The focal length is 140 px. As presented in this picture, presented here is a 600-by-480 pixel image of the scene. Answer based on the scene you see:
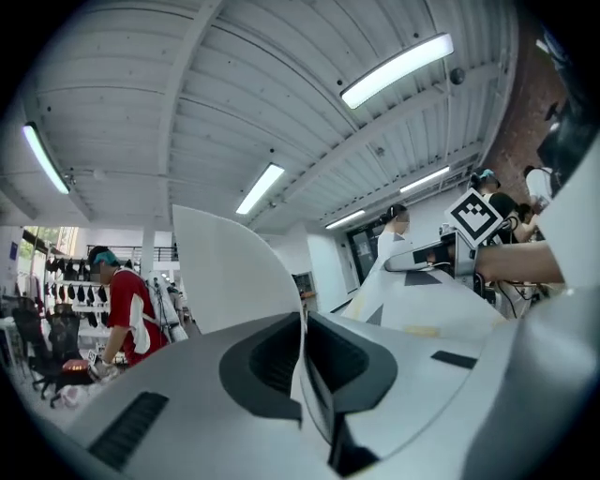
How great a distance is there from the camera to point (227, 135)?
135.0 centimetres

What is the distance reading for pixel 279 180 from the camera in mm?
2407

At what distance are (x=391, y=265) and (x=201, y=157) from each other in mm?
2318

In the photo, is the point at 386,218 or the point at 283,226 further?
the point at 283,226

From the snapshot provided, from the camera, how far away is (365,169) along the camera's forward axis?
246.9 centimetres

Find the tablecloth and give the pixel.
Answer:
[233, 272]

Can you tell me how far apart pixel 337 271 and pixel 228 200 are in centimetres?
367.8

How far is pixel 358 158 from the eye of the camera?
7.150 feet

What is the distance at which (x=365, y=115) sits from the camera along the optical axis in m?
1.370

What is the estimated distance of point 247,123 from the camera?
50.03 inches

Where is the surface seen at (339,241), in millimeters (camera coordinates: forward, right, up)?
(5034, 1355, 3)

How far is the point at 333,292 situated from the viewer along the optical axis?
4036mm

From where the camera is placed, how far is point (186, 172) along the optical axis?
64.87 inches

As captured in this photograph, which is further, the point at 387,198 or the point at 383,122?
the point at 387,198

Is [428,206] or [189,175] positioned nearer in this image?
[189,175]

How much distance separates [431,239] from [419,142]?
3.048 meters

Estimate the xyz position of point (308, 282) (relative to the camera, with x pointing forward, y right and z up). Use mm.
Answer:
(3819, 176, -1142)

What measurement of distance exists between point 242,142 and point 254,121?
1.070 ft
